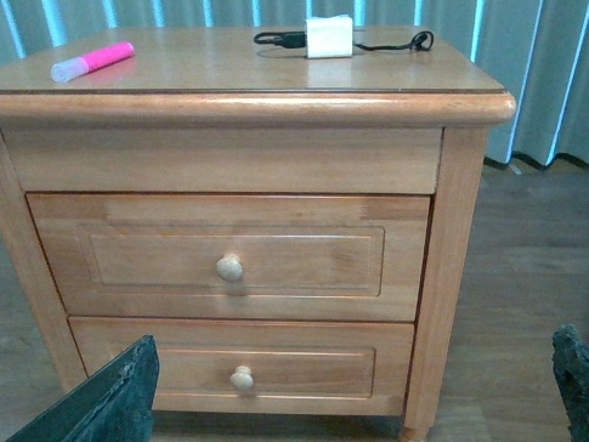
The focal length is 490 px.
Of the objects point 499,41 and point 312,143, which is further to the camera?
point 499,41

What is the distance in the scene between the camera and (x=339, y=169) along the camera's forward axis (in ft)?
1.344

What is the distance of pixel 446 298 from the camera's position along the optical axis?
18.29 inches

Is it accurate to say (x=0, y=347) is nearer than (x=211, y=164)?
No

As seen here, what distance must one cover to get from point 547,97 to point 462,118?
1270mm

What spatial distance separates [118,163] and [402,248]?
263mm

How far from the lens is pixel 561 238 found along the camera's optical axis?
3.630ft

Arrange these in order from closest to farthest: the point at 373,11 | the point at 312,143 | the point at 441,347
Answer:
the point at 312,143 < the point at 441,347 < the point at 373,11

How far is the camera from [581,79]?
1421 mm

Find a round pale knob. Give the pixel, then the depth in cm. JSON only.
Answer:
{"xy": [231, 266], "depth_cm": 45.2}

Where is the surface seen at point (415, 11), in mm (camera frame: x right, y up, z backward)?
(334, 576, -1336)

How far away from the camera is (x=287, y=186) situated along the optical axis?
16.62 inches

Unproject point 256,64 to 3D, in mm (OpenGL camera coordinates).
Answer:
(-36, 150, -471)

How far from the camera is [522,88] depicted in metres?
1.407

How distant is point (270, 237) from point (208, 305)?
0.107 m

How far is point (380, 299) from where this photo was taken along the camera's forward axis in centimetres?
47.3

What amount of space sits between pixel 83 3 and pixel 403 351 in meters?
1.248

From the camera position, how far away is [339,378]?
1.752 feet
